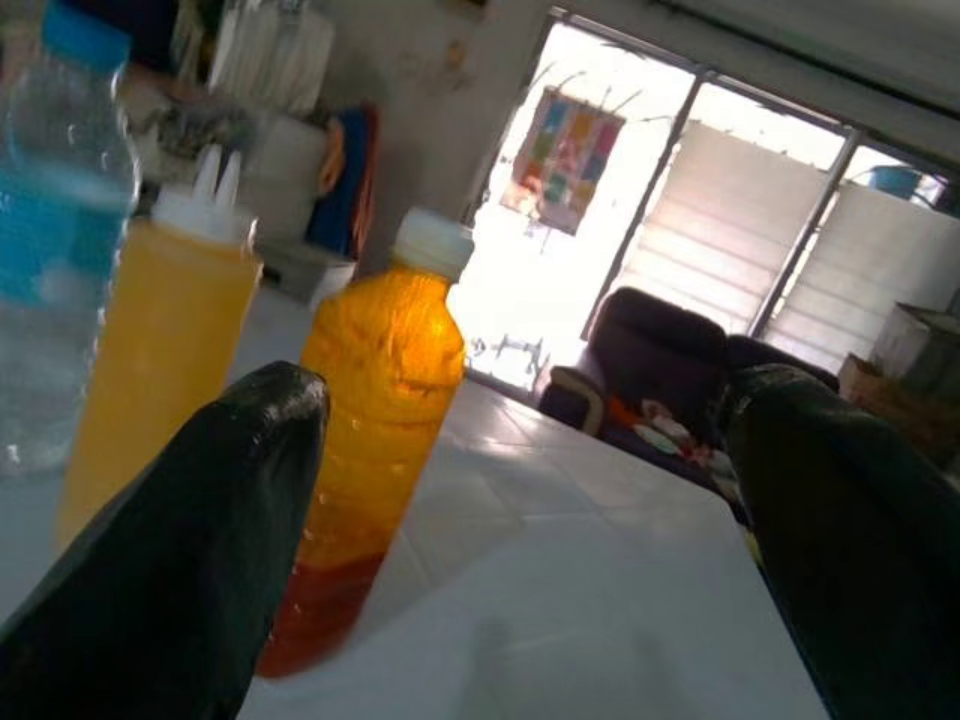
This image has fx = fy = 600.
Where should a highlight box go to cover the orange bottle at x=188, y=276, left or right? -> left
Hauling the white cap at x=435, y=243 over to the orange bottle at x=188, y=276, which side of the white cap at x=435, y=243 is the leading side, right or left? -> left
